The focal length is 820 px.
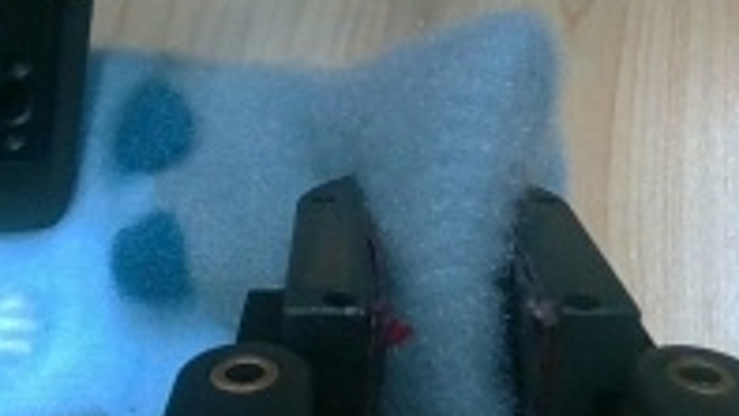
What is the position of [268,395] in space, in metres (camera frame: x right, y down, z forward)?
(-0.008, 0.015, 0.066)

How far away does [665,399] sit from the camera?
68 mm

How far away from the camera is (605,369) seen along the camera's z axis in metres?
0.074

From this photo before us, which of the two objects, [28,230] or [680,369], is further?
[28,230]

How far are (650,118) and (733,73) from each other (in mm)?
21

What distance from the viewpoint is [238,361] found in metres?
0.070

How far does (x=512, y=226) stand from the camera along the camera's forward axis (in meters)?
0.094

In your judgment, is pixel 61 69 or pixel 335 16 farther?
pixel 335 16

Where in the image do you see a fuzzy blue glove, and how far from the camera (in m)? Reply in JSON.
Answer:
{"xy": [114, 237], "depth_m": 0.113}

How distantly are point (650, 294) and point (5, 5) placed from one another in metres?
0.137

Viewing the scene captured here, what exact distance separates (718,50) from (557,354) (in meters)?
0.143

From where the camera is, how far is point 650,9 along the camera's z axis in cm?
19.9

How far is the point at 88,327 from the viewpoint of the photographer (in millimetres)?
113

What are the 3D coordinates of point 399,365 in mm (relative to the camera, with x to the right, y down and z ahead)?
(3, 17, 86)

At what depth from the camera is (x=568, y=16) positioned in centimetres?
20.3

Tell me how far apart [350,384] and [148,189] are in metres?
0.052

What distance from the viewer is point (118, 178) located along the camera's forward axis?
114 millimetres

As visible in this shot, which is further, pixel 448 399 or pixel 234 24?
pixel 234 24
